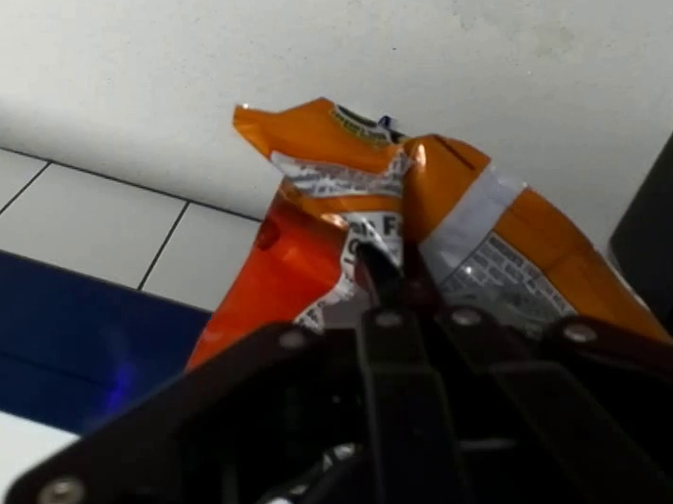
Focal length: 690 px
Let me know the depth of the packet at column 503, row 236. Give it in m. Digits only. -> 0.168
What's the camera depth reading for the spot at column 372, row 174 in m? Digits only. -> 0.170
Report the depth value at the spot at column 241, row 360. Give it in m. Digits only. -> 0.114
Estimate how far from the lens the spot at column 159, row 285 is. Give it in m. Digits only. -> 0.769
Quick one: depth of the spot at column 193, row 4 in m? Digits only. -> 0.777
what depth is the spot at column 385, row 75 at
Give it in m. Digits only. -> 0.805
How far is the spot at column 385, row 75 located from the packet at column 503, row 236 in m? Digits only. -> 0.669
